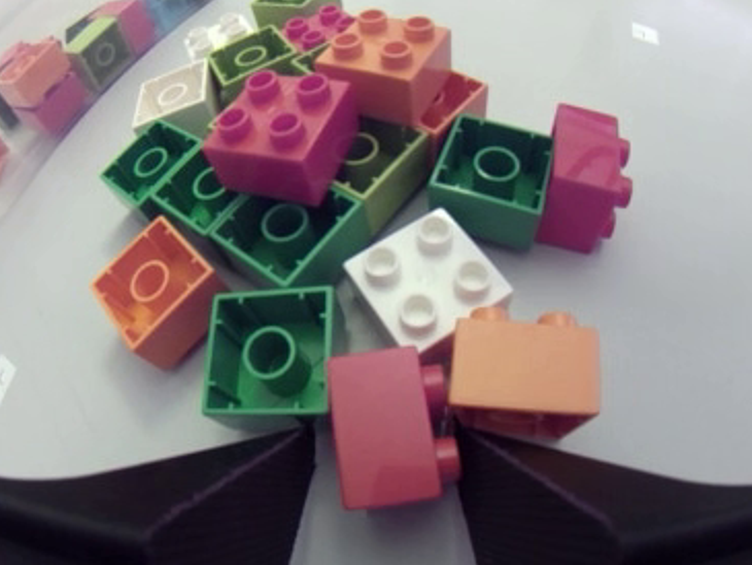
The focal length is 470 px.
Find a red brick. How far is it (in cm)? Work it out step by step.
Position in the image: (376, 399)
Edge pixels: (383, 352), (403, 501)
Span in pixels = √((403 − 383)² + (501 − 352)²) = 150 px
Actual span ≈ 3.2 cm
Depth = focal length × actual span ÷ span in pixels = 470 × 3.2 ÷ 150 = 10.0 cm
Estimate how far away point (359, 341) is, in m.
0.13
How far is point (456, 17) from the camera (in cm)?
19.6
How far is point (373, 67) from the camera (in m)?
0.12
